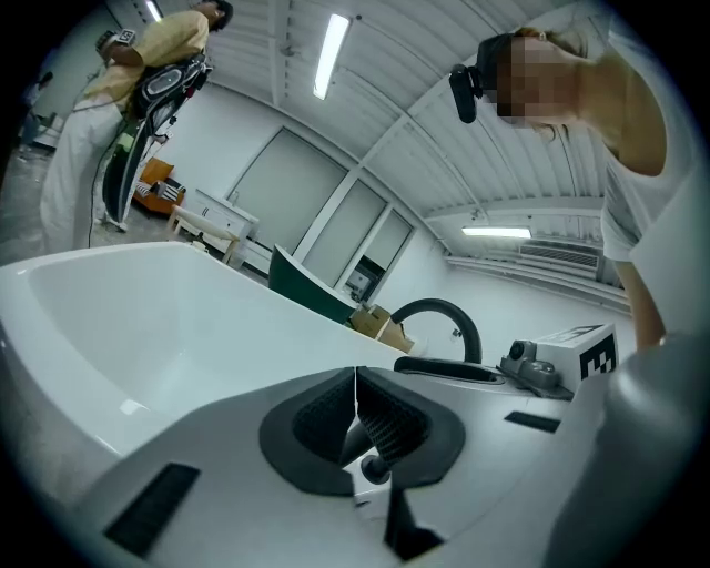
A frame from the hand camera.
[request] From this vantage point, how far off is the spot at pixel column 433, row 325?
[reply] 3.63 m
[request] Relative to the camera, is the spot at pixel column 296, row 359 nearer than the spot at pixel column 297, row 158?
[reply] yes
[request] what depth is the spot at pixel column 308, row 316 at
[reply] 0.78 m
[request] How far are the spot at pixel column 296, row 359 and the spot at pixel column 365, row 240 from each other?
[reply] 2.89 m
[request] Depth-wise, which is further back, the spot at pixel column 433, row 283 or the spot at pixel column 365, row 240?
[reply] the spot at pixel column 433, row 283
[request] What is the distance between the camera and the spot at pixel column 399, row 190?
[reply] 2.97 m
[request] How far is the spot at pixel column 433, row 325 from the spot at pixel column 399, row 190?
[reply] 3.04 m
